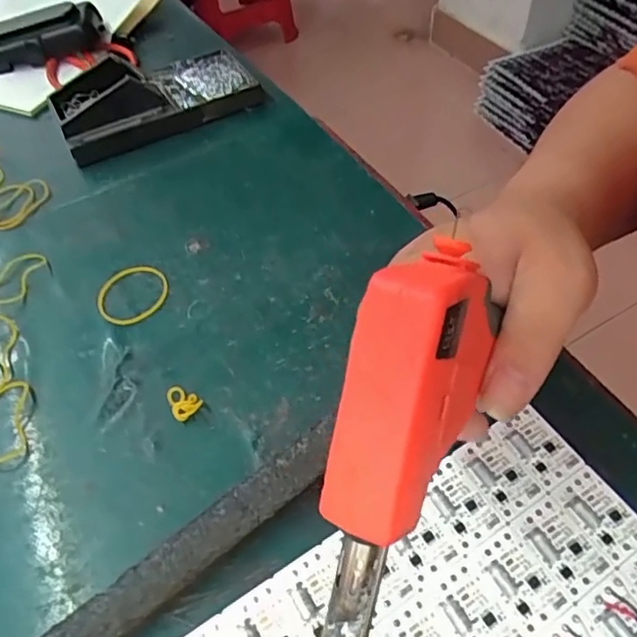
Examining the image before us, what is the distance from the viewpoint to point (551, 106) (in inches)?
62.79

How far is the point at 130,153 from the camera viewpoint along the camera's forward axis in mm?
449

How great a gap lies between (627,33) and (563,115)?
1.671 m

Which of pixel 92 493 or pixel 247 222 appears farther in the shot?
pixel 247 222

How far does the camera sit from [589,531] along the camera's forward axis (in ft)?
0.856

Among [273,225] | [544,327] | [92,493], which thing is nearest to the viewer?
[544,327]

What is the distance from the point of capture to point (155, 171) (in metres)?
0.443

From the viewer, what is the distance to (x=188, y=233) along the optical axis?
0.395 meters

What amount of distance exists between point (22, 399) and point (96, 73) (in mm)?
289

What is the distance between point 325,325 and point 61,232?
0.207m

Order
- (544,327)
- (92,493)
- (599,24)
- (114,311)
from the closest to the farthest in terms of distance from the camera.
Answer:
(544,327) → (92,493) → (114,311) → (599,24)

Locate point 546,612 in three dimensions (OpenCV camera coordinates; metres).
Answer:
(0.096, 0.123, 0.242)

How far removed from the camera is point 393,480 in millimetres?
169

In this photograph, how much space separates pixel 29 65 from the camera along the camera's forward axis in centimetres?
55.1

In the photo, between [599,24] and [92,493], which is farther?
[599,24]

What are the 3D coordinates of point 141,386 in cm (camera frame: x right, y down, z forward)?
(-9.9, 3.8, 32.3)

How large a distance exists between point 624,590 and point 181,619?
0.625ft

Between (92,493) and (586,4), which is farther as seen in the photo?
(586,4)

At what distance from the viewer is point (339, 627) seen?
18.5 cm

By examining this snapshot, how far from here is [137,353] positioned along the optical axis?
1.103 ft

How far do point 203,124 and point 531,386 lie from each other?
36.1 centimetres

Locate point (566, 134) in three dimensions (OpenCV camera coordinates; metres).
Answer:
(0.139, -0.102, 0.322)

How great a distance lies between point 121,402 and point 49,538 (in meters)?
0.075
